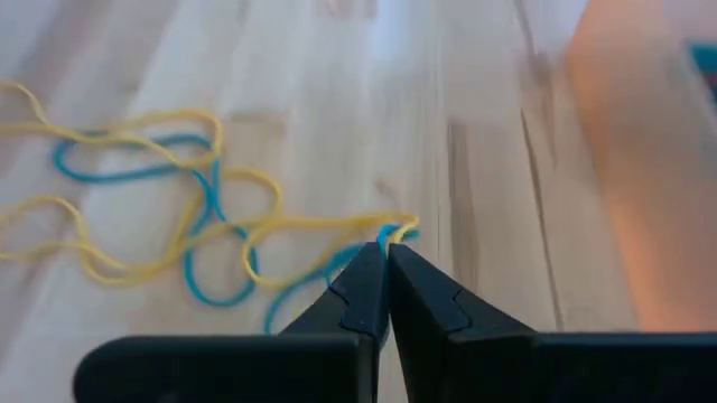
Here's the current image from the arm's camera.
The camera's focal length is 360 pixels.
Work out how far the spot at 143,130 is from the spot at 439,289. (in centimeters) 18.4 cm
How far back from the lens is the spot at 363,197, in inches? 7.1 in
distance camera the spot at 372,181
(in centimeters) 18.4 cm
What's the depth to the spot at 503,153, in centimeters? 19.5 cm
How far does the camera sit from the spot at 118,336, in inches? 5.7 in
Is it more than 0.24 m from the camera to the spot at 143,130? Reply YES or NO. NO
